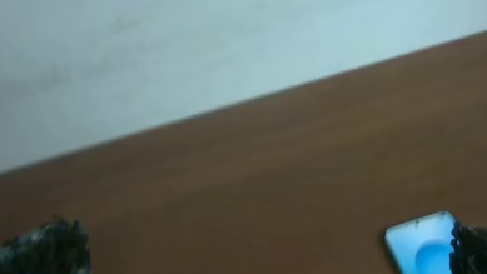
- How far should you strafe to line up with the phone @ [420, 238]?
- right: 0.144 m
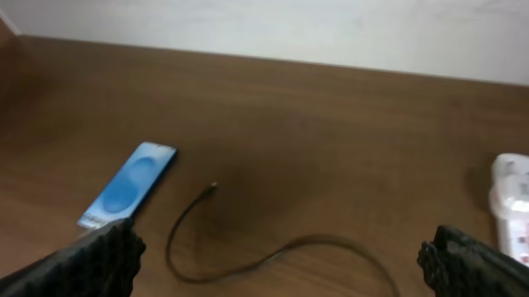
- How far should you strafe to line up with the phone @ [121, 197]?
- left: 0.244 m
